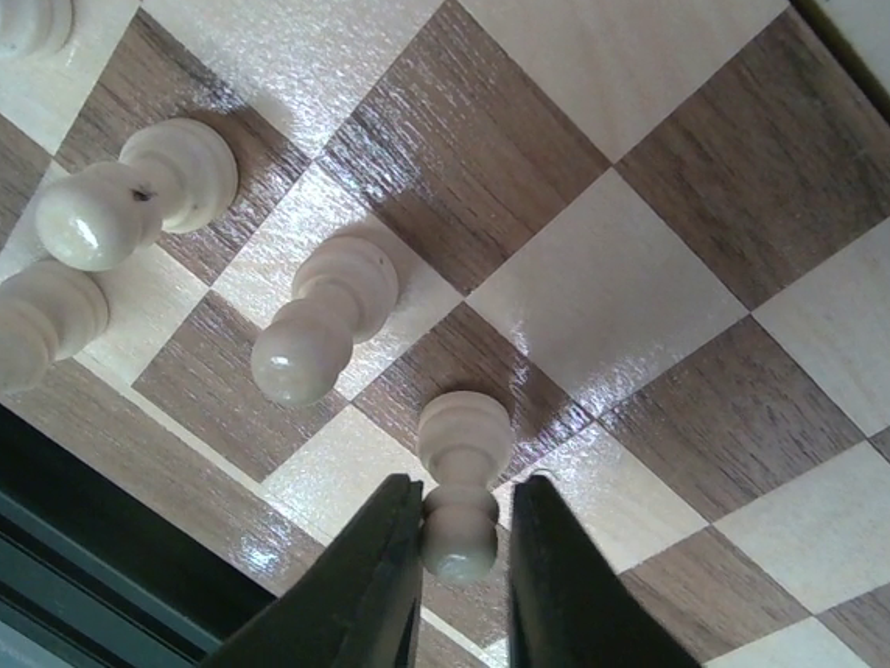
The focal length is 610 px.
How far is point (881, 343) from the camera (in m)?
0.09
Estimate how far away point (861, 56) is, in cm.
7.3
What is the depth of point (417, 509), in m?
0.09
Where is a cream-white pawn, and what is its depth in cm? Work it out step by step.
Location: (173, 178)
Edges: (41, 238), (231, 151)
Size in the image = sqrt((231 - 41)^2 + (238 - 151)^2) = 209 px
Physical size: about 2.8 cm
Distance = focal length * physical size / size in the image = 610 * 2.8 / 209 = 8.2 cm
